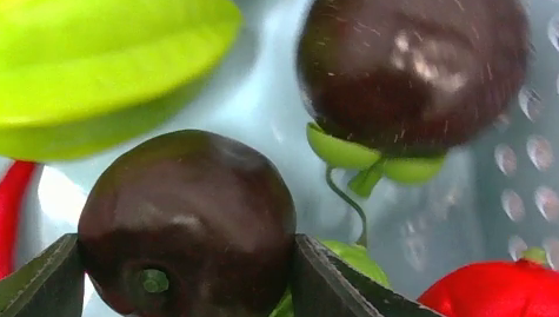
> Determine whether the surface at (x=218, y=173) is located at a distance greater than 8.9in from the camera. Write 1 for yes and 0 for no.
0
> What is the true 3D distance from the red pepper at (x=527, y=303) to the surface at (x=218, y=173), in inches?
3.3in.
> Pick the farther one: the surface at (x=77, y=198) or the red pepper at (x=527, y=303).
The surface at (x=77, y=198).
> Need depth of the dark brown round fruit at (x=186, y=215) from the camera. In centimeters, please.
11.8cm.
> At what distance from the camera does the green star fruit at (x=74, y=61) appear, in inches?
5.3in.
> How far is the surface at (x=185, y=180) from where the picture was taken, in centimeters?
12.3cm.
